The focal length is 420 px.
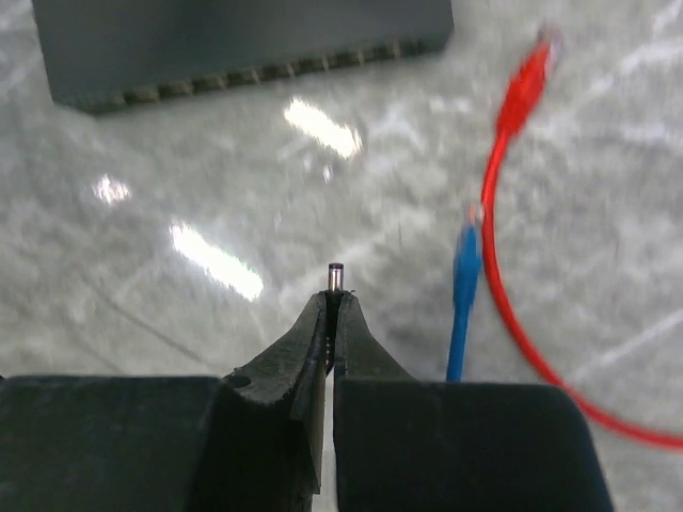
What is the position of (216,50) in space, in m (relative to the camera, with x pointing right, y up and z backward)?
(-0.051, 0.078, -0.159)

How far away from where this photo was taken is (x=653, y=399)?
19.0cm

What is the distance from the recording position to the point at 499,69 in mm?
181

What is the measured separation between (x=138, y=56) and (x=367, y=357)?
0.487 ft

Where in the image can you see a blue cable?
[464, 288]

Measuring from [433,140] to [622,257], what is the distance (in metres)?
0.099

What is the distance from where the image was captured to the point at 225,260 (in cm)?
19.2

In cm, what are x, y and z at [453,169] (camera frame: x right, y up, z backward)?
(4.6, 3.7, -18.5)

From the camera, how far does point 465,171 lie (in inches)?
7.27

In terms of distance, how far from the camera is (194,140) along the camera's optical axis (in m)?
0.188

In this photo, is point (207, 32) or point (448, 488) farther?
point (207, 32)

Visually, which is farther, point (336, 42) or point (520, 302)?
point (520, 302)

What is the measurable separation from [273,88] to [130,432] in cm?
17.7

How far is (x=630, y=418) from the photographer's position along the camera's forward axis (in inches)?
7.53

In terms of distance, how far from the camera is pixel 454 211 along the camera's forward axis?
0.186 m

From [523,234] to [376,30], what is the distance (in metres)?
0.105

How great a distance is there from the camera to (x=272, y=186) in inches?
7.41

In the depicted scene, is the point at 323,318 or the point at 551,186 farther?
the point at 551,186

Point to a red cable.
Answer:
(512,107)
